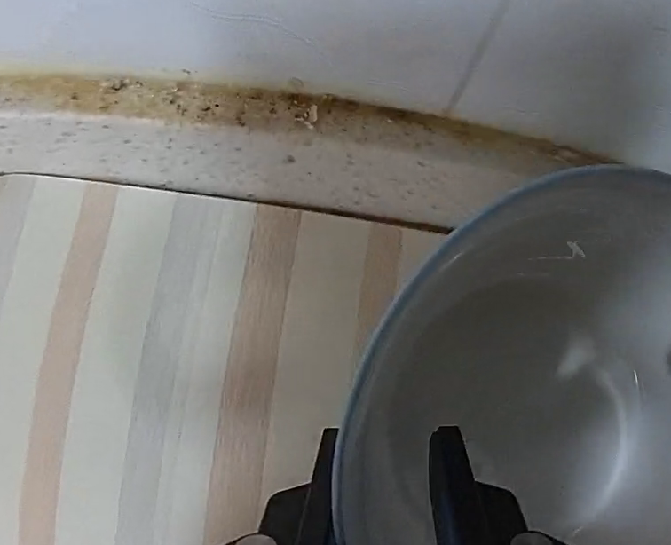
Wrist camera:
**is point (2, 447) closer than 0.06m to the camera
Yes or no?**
No.

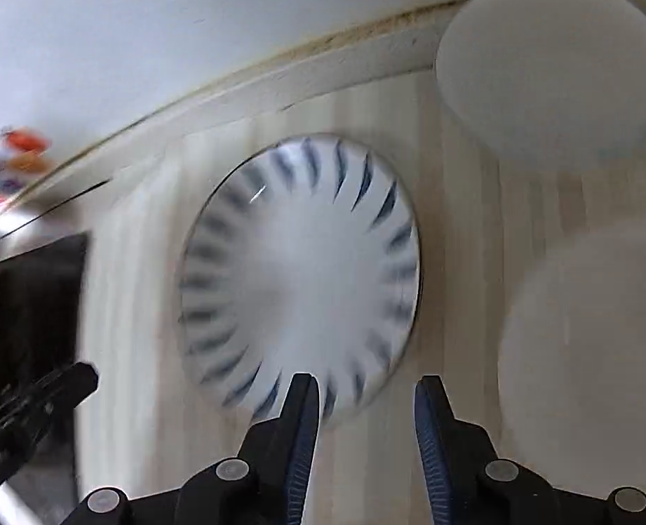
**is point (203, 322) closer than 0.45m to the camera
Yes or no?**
Yes.

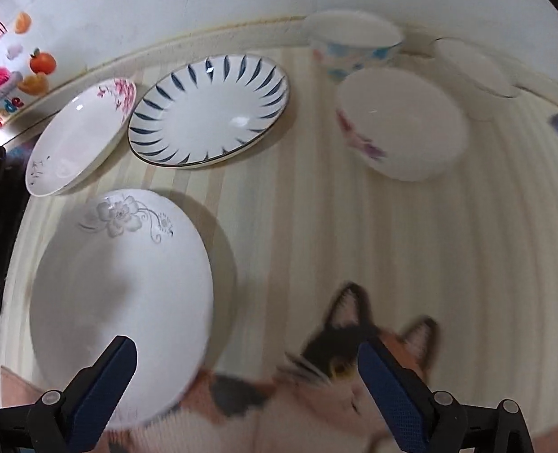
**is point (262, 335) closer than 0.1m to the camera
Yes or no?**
No.

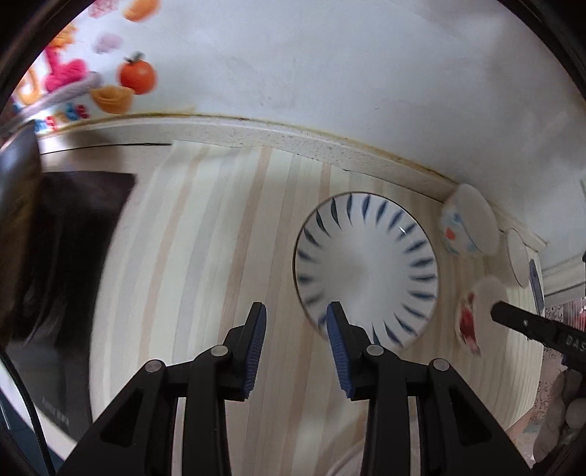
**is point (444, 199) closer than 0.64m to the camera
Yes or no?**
Yes.

